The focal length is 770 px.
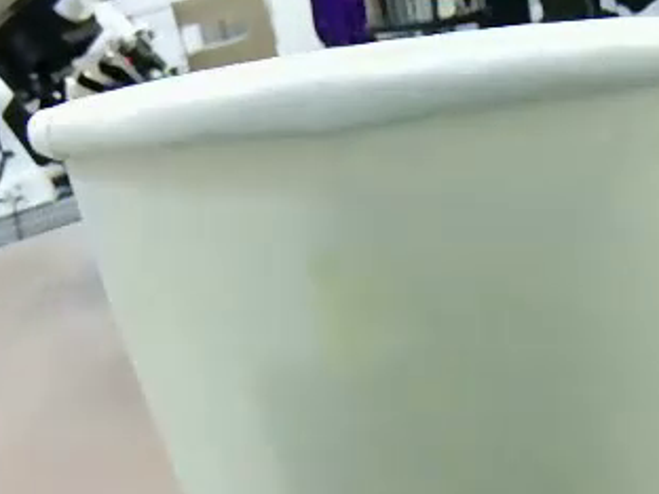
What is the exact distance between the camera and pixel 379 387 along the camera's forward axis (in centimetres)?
6.0

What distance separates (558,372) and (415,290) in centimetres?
1.4

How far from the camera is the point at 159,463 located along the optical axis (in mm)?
341

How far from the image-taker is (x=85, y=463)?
358 mm

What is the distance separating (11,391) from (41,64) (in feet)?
0.86

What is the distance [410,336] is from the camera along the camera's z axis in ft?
0.19

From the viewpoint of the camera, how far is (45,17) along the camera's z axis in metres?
0.56

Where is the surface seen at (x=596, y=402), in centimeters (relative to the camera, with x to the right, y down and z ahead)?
(2.2, 1.3, 6.1)

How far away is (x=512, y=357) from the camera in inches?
2.30

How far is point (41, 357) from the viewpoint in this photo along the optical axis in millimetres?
524

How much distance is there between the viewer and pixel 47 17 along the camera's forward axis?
0.56 meters

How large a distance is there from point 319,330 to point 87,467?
1.096 feet

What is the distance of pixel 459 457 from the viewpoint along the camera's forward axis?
62 mm

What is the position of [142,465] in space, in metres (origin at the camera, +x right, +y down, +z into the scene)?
(-0.089, 0.100, 0.343)

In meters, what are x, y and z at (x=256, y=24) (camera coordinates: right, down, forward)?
(-0.071, -0.206, 0.693)
